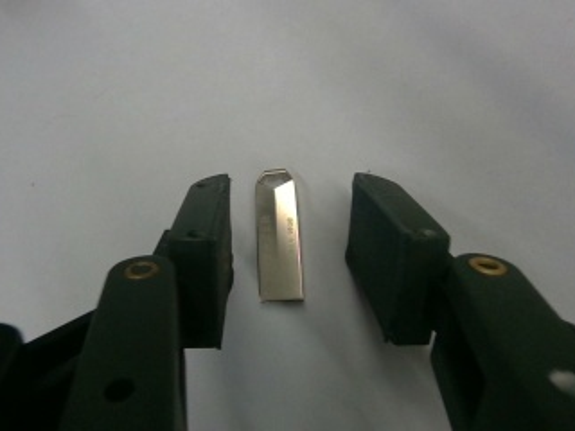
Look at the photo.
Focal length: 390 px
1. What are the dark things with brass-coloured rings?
They are the fingers of a gripper.
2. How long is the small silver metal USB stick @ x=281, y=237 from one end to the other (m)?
0.039
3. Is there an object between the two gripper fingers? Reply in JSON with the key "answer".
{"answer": "yes"}
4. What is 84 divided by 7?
84 divided by 7 is 12.
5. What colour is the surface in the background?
The surface is a pale greyish white.
